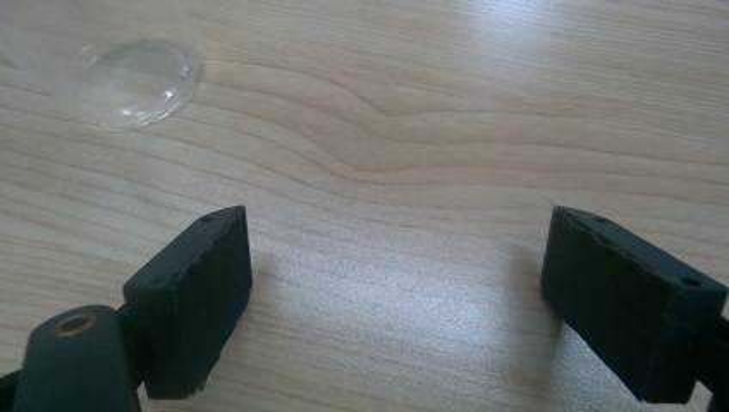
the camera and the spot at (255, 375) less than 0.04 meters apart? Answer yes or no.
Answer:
no
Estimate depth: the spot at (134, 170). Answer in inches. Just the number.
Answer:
4.8
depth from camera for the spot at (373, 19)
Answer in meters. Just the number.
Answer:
0.157
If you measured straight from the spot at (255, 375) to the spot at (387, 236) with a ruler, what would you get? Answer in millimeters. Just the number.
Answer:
52
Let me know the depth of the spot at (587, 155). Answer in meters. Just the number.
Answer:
0.125
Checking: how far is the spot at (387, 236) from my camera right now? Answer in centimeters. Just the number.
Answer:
11.2
